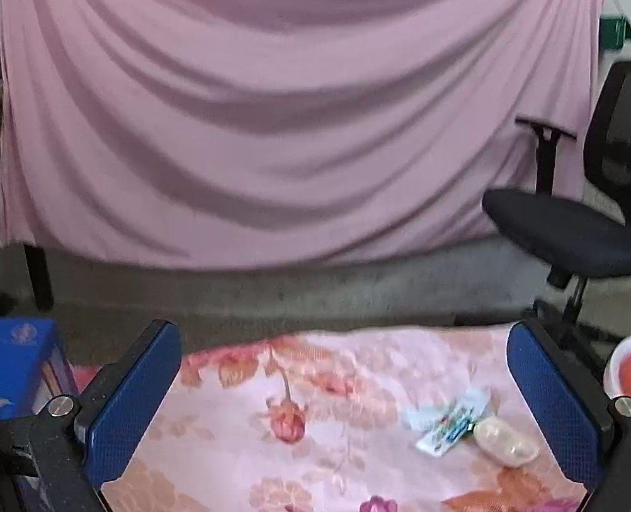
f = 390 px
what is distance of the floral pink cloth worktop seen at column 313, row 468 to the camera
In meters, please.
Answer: 0.216 m
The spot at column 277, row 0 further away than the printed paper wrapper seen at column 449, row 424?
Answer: yes
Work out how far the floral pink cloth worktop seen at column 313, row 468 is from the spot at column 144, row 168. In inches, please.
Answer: 34.7 in
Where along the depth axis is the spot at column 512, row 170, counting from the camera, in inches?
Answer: 40.8 in
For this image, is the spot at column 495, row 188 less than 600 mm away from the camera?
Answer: no
